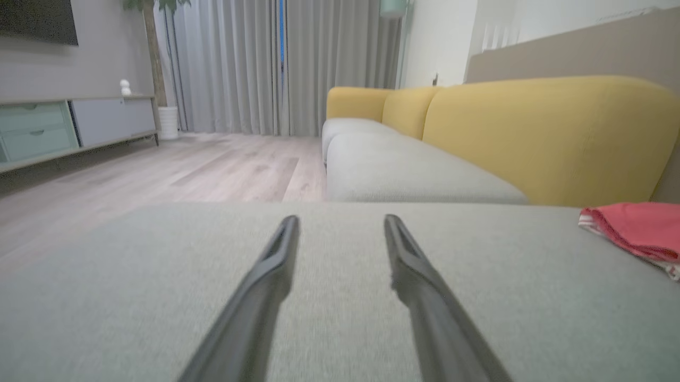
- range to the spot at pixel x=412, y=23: 2.86 m
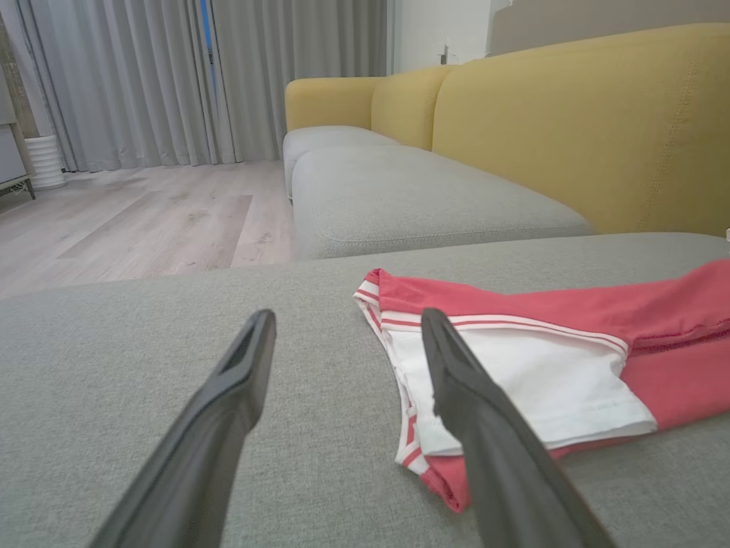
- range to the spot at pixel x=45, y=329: 0.31 m
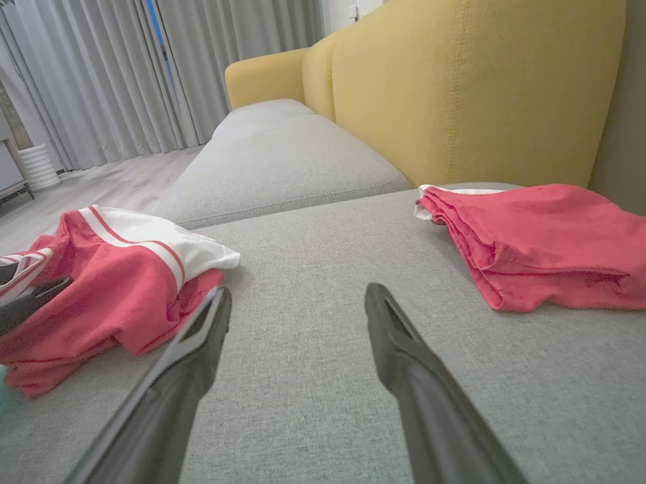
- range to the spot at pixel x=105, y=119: 3.30 m
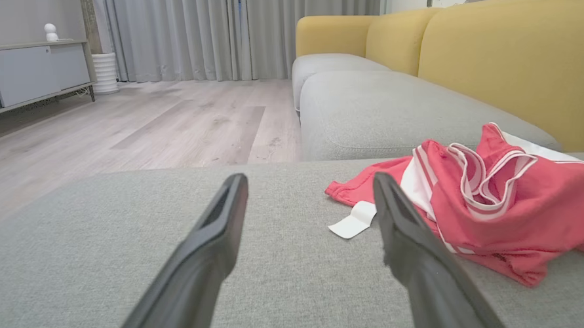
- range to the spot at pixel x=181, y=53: 3.62 m
